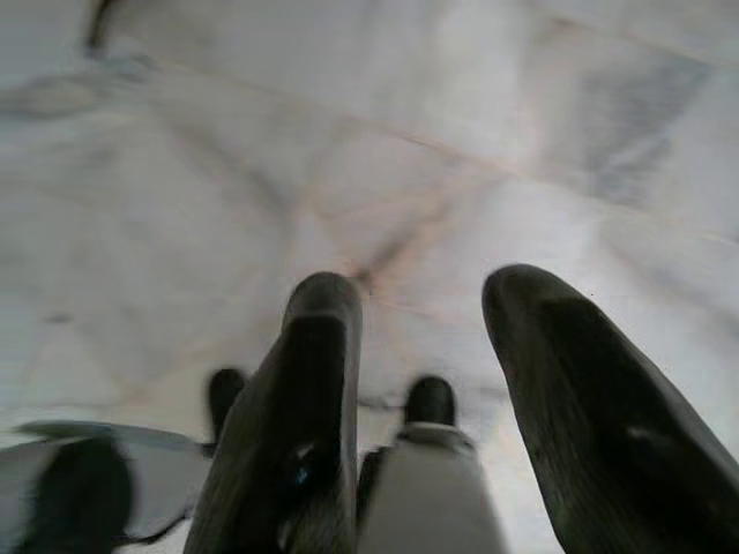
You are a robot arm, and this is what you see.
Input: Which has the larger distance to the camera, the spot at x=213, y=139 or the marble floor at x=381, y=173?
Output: The spot at x=213, y=139
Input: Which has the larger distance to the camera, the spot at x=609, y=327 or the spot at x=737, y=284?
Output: The spot at x=737, y=284
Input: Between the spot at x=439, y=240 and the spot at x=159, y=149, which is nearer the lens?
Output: The spot at x=439, y=240
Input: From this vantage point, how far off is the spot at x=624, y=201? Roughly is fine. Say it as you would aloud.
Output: Sixty-four centimetres
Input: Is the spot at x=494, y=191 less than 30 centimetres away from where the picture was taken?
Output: No
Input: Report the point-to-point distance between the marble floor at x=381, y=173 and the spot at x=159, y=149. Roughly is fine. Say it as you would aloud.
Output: Forty-one centimetres
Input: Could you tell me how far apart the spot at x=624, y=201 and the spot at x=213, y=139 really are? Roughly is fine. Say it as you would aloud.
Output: Sixty-four centimetres
